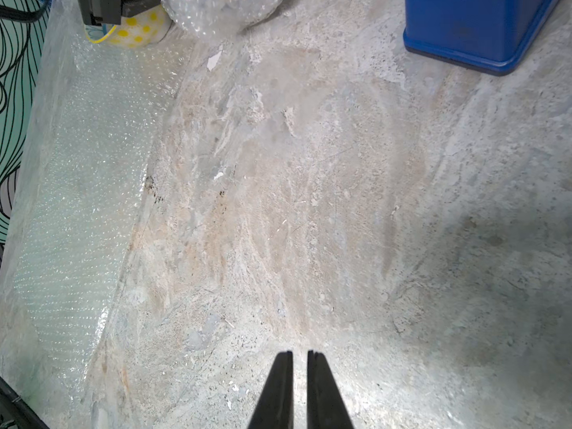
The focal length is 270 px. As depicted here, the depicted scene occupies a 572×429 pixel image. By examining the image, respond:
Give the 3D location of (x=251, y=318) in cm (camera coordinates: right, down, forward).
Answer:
(-2.5, 7.3, 20.3)

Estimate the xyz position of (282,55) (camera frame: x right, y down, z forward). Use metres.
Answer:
(-0.002, -0.123, 0.224)

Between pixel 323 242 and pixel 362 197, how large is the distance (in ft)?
0.124

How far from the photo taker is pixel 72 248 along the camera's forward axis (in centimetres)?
36.7

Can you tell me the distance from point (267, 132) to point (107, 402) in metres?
0.303

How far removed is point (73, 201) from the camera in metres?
0.384

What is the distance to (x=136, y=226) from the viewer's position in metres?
0.297

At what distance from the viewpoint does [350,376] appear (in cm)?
16.1

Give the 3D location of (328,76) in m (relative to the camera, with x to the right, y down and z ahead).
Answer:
(0.032, -0.094, 0.197)

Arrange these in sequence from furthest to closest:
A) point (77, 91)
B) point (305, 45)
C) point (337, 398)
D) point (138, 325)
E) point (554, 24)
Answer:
point (77, 91)
point (138, 325)
point (305, 45)
point (554, 24)
point (337, 398)

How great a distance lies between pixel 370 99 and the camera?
0.178 meters

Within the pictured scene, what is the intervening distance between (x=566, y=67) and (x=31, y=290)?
0.635 metres

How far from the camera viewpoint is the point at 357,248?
16.9cm

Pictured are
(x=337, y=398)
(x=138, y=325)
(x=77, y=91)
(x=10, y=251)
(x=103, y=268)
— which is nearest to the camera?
(x=337, y=398)

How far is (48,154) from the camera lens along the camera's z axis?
470 millimetres

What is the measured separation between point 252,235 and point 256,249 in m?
0.011

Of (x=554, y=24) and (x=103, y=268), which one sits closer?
(x=554, y=24)

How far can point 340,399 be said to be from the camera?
0.236 ft

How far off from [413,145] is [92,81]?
467mm

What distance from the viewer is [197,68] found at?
28.0 cm

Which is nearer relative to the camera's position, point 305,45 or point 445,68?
point 445,68

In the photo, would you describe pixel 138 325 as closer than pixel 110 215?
Yes

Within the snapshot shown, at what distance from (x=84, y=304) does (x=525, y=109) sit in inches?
17.46
